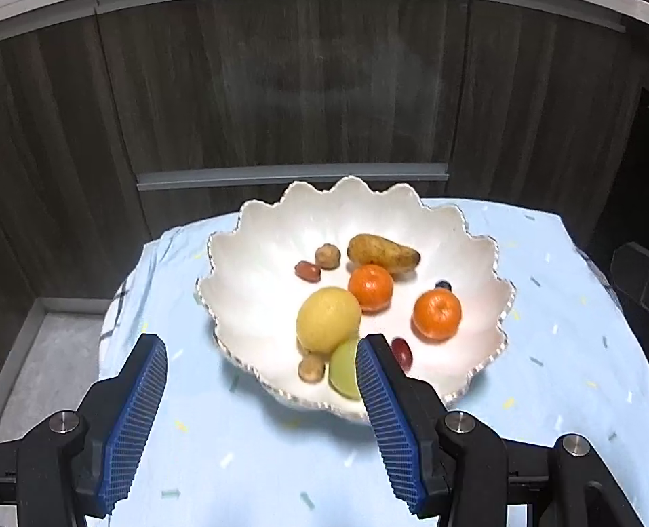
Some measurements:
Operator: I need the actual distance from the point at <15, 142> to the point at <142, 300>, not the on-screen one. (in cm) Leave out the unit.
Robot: 52
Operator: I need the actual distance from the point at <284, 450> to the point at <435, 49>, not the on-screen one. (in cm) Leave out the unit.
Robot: 60
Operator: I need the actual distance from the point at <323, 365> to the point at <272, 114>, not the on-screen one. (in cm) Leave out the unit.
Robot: 46
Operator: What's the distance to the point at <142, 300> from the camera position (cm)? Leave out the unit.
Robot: 40
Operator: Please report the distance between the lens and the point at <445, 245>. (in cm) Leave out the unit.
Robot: 44
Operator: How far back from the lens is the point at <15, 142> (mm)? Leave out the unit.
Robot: 612
